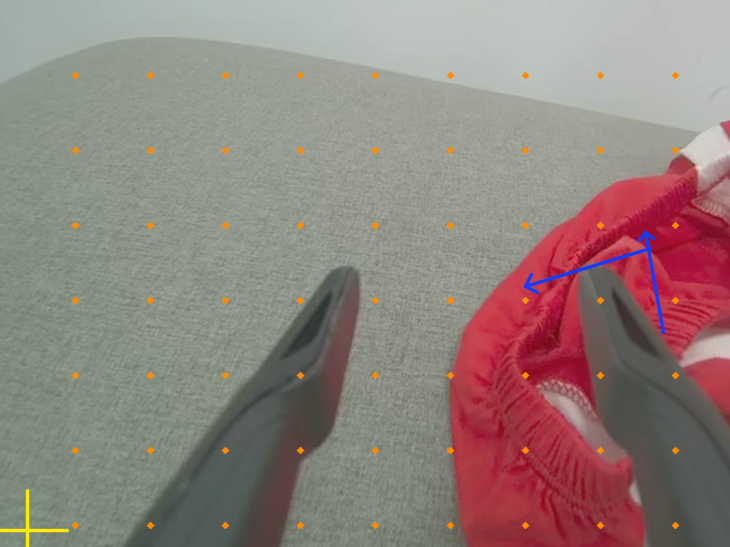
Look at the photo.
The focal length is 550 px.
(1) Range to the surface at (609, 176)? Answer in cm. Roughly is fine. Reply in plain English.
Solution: The depth of the surface at (609, 176) is 32 centimeters.
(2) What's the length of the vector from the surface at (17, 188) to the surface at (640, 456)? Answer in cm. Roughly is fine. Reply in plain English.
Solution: The distance from the surface at (17, 188) to the surface at (640, 456) is 30 centimeters.
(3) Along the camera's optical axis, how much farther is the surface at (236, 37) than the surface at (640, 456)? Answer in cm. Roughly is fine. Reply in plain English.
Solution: The depth gap between the surface at (640, 456) and the farther surface at (236, 37) is 57 centimeters.
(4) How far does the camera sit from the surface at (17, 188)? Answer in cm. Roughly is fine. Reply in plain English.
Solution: By my estimate, the surface at (17, 188) is 29 centimeters from the camera.
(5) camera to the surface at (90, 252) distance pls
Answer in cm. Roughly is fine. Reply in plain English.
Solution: The surface at (90, 252) lies at roughly 25 centimeters from the camera.
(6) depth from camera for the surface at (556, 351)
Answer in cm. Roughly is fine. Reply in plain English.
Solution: Measured from the camera, the surface at (556, 351) is 18 centimeters away.
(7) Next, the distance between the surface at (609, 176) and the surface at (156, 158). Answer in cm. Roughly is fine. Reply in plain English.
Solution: Going straight from the surface at (609, 176) to the surface at (156, 158) covers 26 centimeters.
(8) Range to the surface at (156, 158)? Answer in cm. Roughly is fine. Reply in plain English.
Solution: In this image, the depth of the surface at (156, 158) is roughly 31 centimeters.
